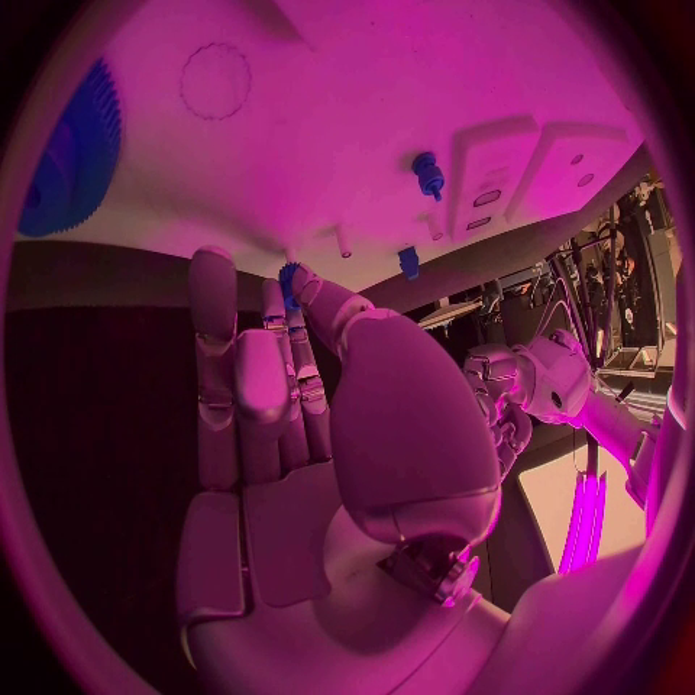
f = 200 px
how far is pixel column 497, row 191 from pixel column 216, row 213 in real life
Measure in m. 0.185 metres
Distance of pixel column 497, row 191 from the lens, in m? 0.099 metres
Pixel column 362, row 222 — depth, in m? 0.130 metres
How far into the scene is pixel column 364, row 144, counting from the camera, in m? 0.071 metres
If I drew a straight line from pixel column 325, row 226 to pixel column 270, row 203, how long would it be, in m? 0.044 metres
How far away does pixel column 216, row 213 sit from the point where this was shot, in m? 0.079 metres
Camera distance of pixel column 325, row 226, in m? 0.124 metres
